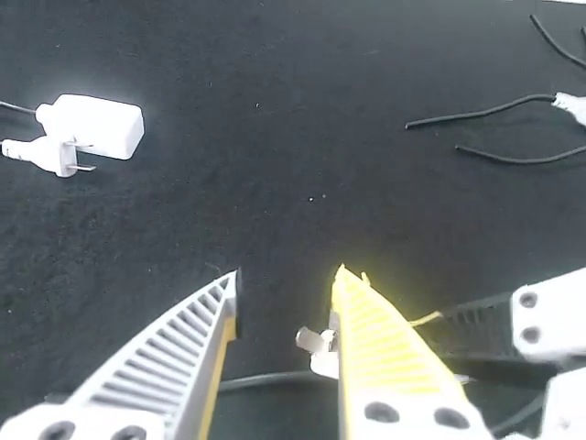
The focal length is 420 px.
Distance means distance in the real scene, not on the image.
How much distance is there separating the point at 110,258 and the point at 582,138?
1.142 ft

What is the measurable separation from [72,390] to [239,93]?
21.2 cm

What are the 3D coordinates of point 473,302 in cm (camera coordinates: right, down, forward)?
(6.2, 2.9, 13.5)

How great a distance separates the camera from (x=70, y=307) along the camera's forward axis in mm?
193

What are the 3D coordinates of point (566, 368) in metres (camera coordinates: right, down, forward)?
(0.073, 0.039, 0.106)

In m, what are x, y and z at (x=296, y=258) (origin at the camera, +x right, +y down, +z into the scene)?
(0.007, 0.024, 0.224)

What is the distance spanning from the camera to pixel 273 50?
0.339 metres

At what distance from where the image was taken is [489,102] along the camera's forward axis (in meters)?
0.335

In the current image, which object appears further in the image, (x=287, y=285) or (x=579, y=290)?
(x=287, y=285)

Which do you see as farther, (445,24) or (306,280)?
(445,24)

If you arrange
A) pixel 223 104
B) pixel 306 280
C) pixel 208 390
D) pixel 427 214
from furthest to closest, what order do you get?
pixel 223 104 → pixel 427 214 → pixel 306 280 → pixel 208 390

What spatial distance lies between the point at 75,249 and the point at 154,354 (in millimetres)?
144

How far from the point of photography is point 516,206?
0.269 metres

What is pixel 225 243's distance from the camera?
0.224m

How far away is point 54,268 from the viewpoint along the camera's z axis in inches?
7.97

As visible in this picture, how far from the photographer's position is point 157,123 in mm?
271

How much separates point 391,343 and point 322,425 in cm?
10.9

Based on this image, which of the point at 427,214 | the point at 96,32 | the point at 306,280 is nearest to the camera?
the point at 306,280

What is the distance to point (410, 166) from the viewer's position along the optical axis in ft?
0.914

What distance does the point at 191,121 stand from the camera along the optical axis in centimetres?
27.7

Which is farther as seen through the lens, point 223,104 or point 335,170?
point 223,104

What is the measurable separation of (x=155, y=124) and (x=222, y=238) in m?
0.098

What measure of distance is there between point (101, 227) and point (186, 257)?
1.89 inches
